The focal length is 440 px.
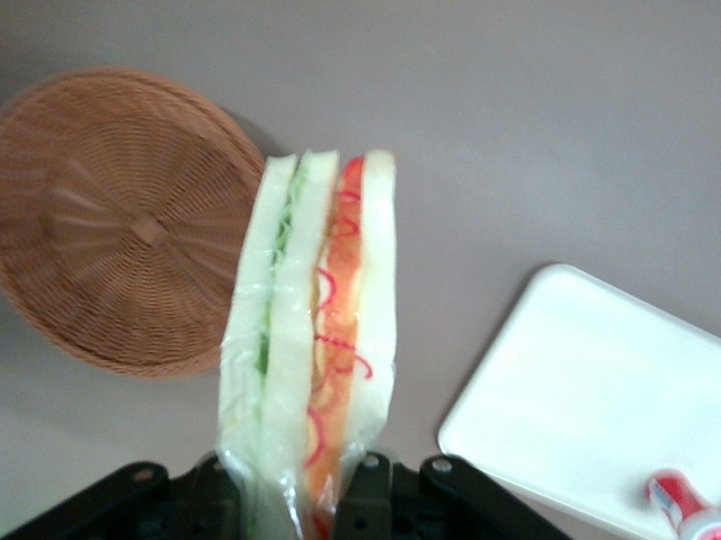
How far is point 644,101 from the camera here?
420mm

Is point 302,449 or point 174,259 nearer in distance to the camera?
point 302,449

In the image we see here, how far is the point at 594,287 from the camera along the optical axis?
1.530ft

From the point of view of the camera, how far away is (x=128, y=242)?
1.467ft

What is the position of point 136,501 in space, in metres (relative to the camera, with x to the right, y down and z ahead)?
(-0.052, 0.052, 0.100)

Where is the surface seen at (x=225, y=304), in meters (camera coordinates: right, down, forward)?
(-0.144, 0.030, 0.456)

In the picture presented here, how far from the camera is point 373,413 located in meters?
0.122

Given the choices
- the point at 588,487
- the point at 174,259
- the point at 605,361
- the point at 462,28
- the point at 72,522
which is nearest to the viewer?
the point at 72,522

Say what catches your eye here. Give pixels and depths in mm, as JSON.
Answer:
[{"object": "triangular sandwich", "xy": [310, 338], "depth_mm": 125}, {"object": "small red-capped bottle", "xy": [682, 506], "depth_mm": 491}, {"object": "basket", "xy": [114, 225], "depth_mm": 443}, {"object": "flat beige-cream rectangular plastic tray", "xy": [586, 394], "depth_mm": 499}]

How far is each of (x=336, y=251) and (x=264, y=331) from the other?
0.033 metres

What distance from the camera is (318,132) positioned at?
43.1 centimetres

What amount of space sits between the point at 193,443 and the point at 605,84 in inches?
23.34

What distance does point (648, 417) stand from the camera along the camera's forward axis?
505mm

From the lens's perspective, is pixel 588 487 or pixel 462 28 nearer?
pixel 462 28

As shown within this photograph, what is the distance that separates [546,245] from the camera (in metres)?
0.457

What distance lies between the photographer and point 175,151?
0.425 m

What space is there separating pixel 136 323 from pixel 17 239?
13.6 centimetres

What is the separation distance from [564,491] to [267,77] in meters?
0.580
